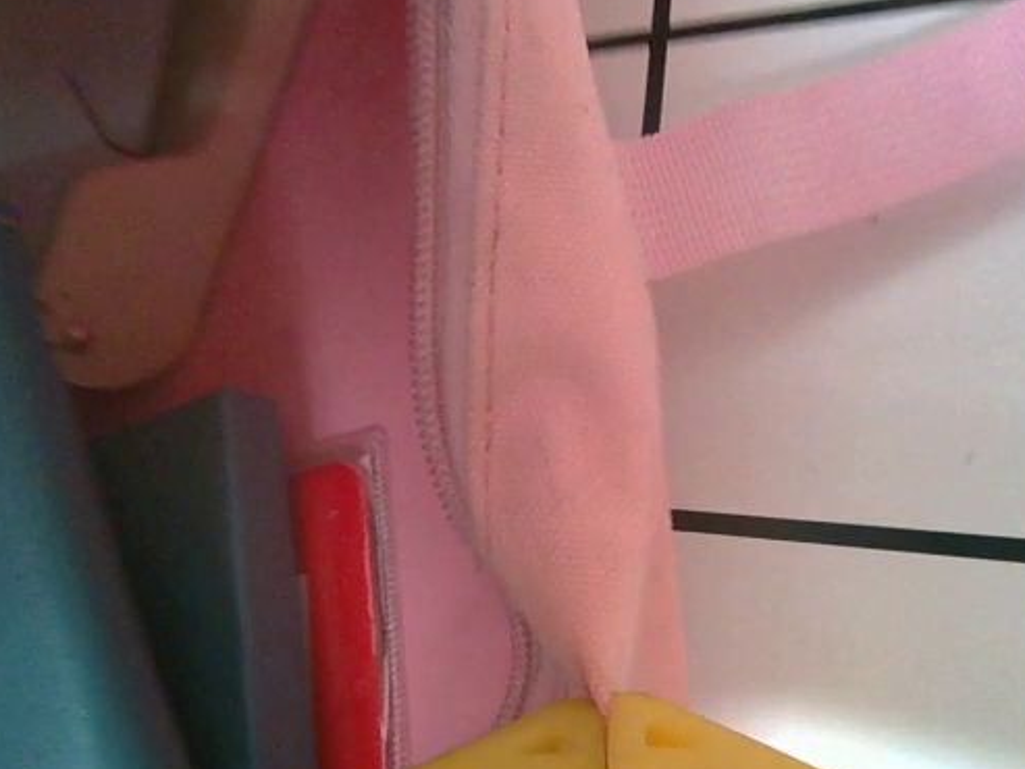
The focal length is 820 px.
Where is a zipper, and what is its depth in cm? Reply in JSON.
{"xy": [443, 17], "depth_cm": 9.3}
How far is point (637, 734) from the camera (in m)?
0.079
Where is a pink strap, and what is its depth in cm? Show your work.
Position in the image: (803, 161)
Endpoints: (928, 44), (977, 168)
Size in the image = √((977 - 928)² + (168 - 44)²) = 133 px
True size ≈ 2.3 cm
Depth = focal length × true size / size in the image = 820 × 2.3 / 133 = 14.2 cm
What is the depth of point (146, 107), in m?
0.155
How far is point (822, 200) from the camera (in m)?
0.149
